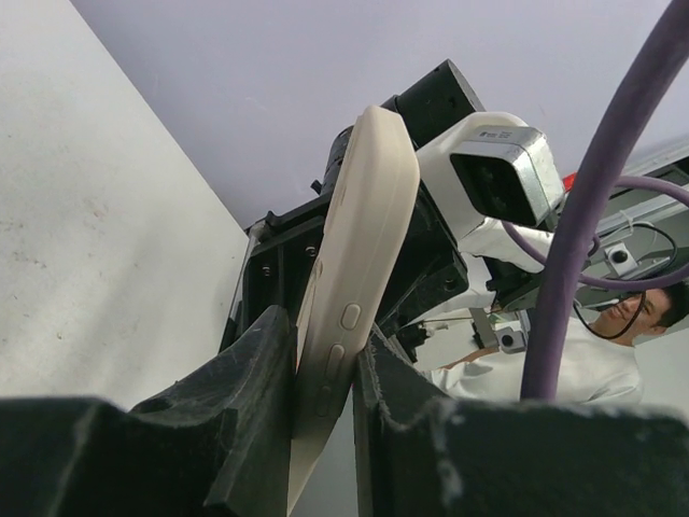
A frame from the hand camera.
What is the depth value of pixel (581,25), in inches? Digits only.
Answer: 28
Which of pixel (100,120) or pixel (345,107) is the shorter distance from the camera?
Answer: pixel (100,120)
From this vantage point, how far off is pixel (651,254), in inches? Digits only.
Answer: 33
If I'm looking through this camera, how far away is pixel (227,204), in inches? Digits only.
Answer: 33
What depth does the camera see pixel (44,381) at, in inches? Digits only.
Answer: 14
